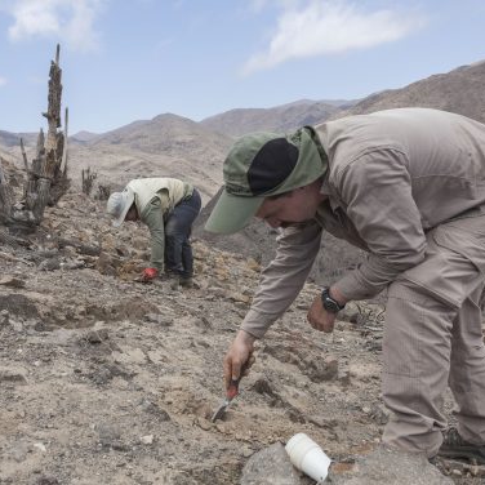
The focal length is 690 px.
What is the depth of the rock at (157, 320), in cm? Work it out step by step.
Opposite edges: (145, 315), (172, 324)
True size: about 17.7 cm
Apparent size = sqrt((172 - 145)^2 + (324 - 315)^2) = 28 px
Depth = focal length * true size / apparent size = 690 * 17.7 / 28 = 436.2 cm
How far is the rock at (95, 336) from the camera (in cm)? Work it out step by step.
Opposite edges: (82, 338), (108, 335)
True size: about 13.4 cm
Apparent size = sqrt((108 - 82)^2 + (338 - 335)^2) = 26 px
Depth = focal length * true size / apparent size = 690 * 13.4 / 26 = 355.6 cm
